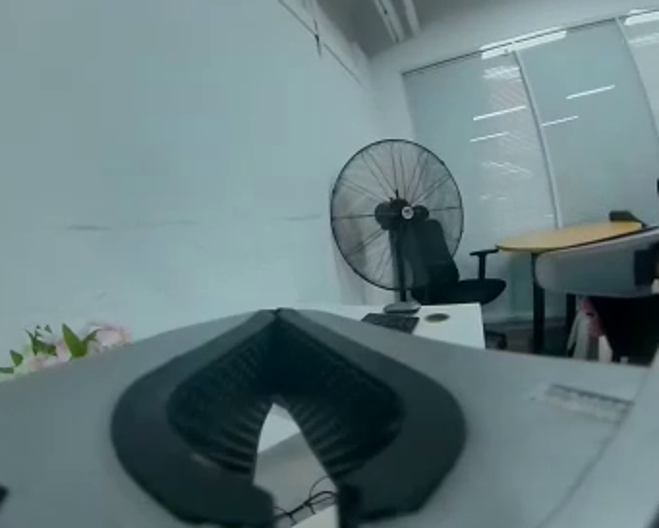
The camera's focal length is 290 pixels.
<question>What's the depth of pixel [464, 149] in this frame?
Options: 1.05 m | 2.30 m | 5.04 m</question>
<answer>2.30 m</answer>
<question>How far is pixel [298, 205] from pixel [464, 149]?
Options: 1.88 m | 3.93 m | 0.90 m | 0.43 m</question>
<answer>1.88 m</answer>
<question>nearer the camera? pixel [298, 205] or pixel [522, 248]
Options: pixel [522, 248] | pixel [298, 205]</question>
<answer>pixel [298, 205]</answer>
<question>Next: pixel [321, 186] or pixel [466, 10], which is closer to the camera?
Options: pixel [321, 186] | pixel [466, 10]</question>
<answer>pixel [321, 186]</answer>
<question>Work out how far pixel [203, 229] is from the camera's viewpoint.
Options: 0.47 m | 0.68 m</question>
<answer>0.68 m</answer>
